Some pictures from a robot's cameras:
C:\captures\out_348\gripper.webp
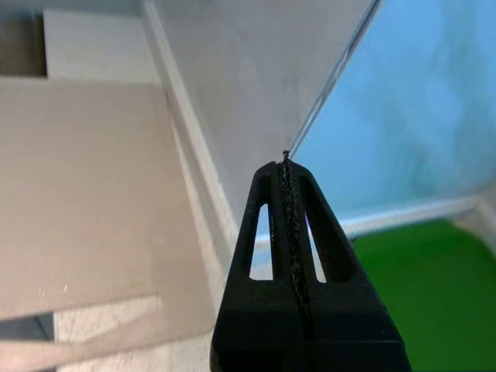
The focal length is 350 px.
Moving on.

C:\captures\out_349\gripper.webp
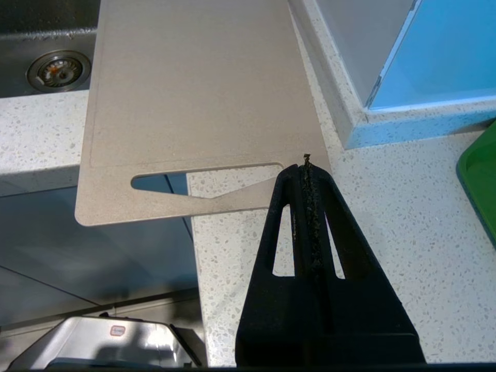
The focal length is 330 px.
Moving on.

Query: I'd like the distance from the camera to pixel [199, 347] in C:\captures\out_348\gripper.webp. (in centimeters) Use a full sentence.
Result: From where the picture was taken, pixel [199, 347] in C:\captures\out_348\gripper.webp is about 32.3 cm away.
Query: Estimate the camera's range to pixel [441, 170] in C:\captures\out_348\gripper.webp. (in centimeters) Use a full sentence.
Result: The distance from the camera to pixel [441, 170] in C:\captures\out_348\gripper.webp is 41.8 cm.
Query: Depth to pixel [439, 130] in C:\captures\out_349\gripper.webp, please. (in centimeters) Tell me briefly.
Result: The depth at pixel [439, 130] in C:\captures\out_349\gripper.webp is 33.4 cm.
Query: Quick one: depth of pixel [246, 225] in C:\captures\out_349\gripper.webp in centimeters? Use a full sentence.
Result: Relative to the camera, pixel [246, 225] in C:\captures\out_349\gripper.webp sits at a depth of 29.8 cm.
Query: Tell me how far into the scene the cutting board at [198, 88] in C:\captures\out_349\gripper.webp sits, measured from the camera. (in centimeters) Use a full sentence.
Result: In camera coordinates, the cutting board at [198, 88] in C:\captures\out_349\gripper.webp has a depth of 36.2 cm.
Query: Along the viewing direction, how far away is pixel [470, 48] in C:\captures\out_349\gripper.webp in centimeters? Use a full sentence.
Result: Pixel [470, 48] in C:\captures\out_349\gripper.webp has a depth from the camera of 24.9 cm.
